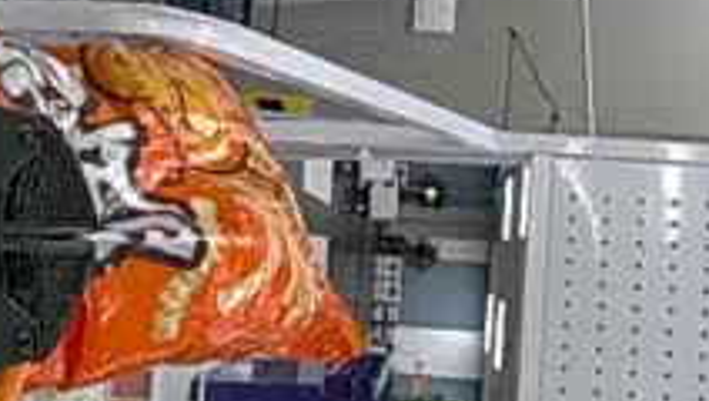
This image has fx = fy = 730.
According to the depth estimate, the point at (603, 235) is 0.56 m from the camera.
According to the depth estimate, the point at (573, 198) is 0.56 m from the camera.
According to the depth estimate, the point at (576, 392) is 0.55 m from the camera.
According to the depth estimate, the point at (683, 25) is 2.15 m from the camera.
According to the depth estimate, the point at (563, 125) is 2.12 m from the camera.
